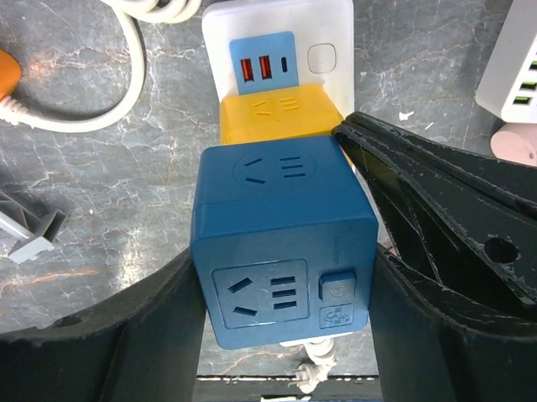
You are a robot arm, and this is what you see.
**Question:** Find the true width of the blue cube plug located at (285, 226). In m, please.
**Answer:** 0.057

**Question:** Tell me the distance from the viewpoint to the blue cube plug located at (285, 226). In m, please.
**Answer:** 0.109

